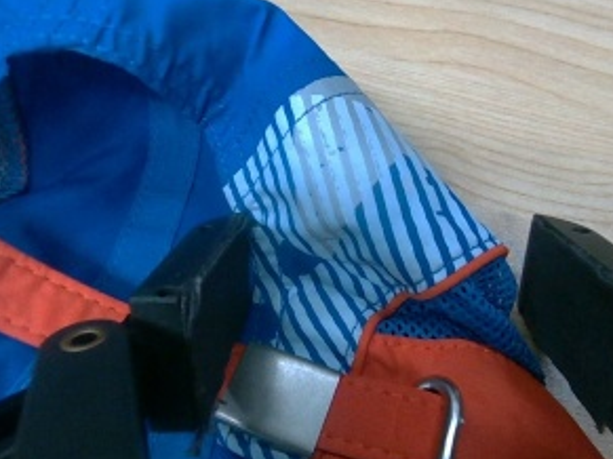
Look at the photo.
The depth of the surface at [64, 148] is 10.9 cm.
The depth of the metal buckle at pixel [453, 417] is 6.9 cm.
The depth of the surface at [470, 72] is 13.1 cm.
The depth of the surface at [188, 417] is 6.6 cm.
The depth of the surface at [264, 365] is 7.6 cm.
